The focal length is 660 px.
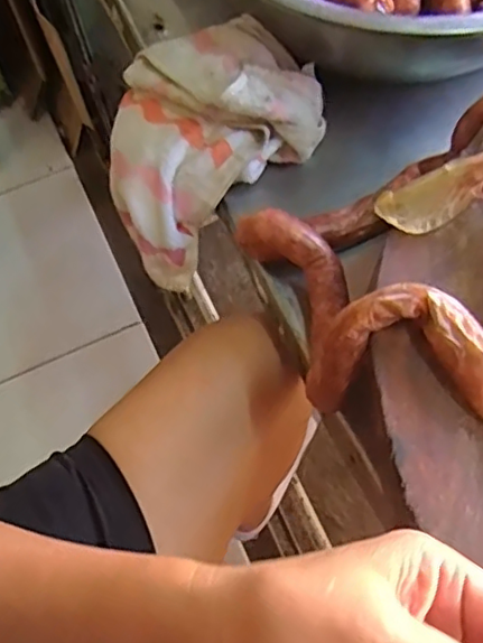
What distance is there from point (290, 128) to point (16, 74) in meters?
0.970

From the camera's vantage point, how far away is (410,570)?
252 mm

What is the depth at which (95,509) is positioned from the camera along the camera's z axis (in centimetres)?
49.6

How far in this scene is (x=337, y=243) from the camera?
0.512 m

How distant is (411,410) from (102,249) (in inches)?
40.91

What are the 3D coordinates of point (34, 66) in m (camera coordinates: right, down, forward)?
(-0.401, -0.493, 1.274)

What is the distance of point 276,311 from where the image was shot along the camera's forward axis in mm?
517

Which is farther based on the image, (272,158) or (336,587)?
(272,158)

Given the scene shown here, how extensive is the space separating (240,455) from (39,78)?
41.40 inches

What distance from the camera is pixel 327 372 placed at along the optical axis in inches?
16.00

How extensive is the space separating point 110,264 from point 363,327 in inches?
38.20

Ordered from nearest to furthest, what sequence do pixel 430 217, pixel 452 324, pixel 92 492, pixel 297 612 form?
pixel 297 612 < pixel 452 324 < pixel 430 217 < pixel 92 492

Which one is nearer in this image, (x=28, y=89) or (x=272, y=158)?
(x=272, y=158)

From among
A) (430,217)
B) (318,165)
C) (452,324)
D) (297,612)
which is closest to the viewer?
(297,612)

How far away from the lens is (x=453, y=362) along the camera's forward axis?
36.3cm

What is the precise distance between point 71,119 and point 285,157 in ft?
3.053

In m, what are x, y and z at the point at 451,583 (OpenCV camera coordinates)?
(0.079, 0.099, 0.252)

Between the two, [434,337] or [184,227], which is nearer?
[434,337]

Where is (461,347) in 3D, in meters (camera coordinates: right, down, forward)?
(0.118, 0.014, 0.360)

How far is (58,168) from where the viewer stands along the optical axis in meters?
1.407

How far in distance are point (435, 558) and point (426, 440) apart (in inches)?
4.30

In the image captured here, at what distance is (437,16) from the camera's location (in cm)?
47.6

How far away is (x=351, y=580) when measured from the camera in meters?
0.238
